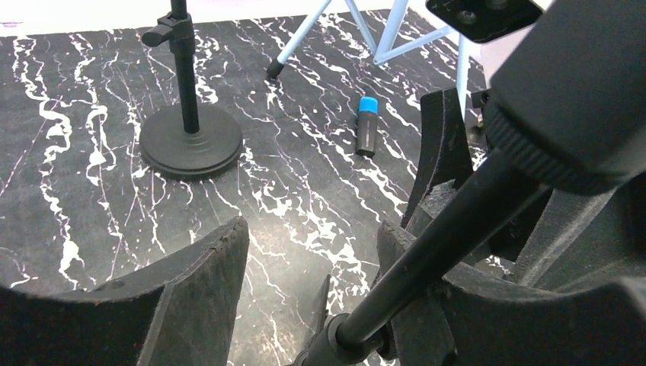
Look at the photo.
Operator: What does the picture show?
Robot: It shows dark gripper parts in front of a black surface with white marble-like veins, where a round-based stand, pale blue legs and a small dark object with a blue top can be seen.
Operator: Distance from the end of the fingers to the blue cap near (368,104), please. Reply in plain English.
Robot: I'd put it at 35.4 cm.
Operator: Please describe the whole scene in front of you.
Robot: My dark gripper parts fill the bottom and right of the view, with a thick black rod running diagonally across them. Beyond them is a black surface with white veins, with a black pole on a round base at the left and a small dark cylinder with a blue top lying nearer the right. Pale blue legs of some kind of stand or frame reach down at the top, in front of a whitish background.
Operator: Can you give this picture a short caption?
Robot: Gripper above a black marbled surface
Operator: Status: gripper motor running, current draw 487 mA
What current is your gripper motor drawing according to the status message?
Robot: My gripper motor is drawing 487 mA.
